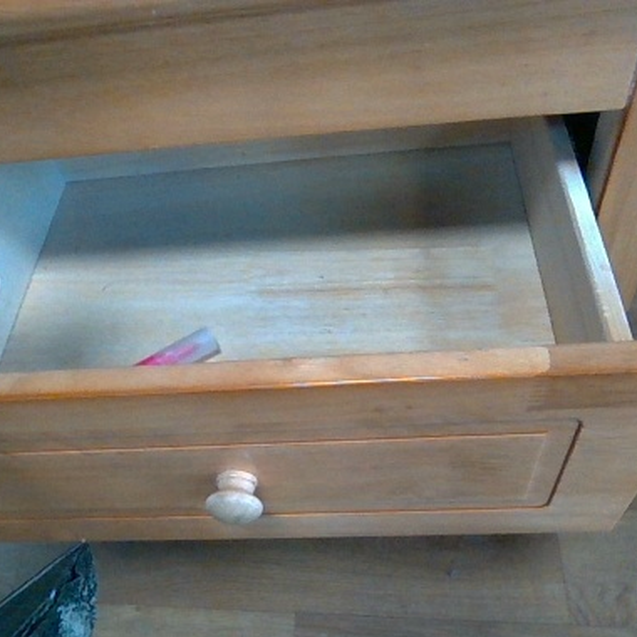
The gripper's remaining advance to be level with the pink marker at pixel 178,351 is 11.0 inches.
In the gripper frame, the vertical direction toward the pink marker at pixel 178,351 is down.
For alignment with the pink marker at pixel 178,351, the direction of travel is left.
